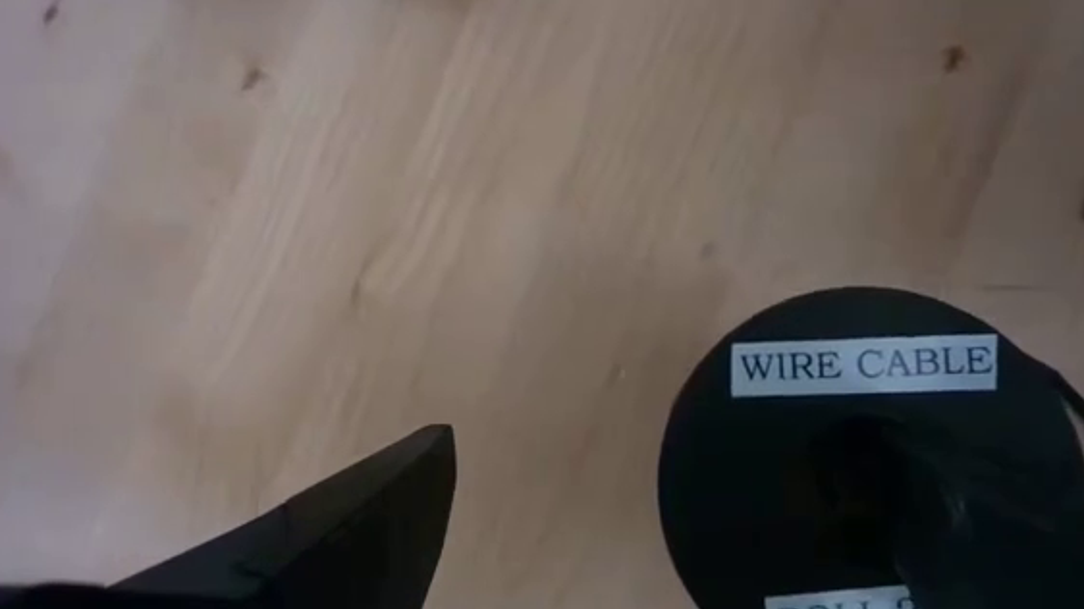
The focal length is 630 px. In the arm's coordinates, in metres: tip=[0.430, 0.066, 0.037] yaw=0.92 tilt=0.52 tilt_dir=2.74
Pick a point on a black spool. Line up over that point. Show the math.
Black spool: at (755, 473)
Where the gripper would land: (659, 453)
Offset right in the picture ≈ 0.017 m
Offset up in the picture ≈ -0.004 m
Picture right, in the arm's axes = (cos(yaw), sin(yaw)) = (cos(0.92), sin(0.92)) = (0.606, 0.796)
Picture up, in the arm's axes = (-sin(yaw), cos(yaw)) = (-0.796, 0.606)
Move = offset right * picture right + offset up * picture up = 0.017 * (0.606, 0.796) + (-0.004) * (-0.796, 0.606) = (0.013, 0.011) m
Goal = tip + move = (0.430, 0.066) + (0.013, 0.011) = (0.443, 0.077) m
Distance to move = sqrt(0.013^2 + 0.011^2) = 0.017 m
Lined up before the move (within 0.02 m)? 0.017 < 0.02, so yes
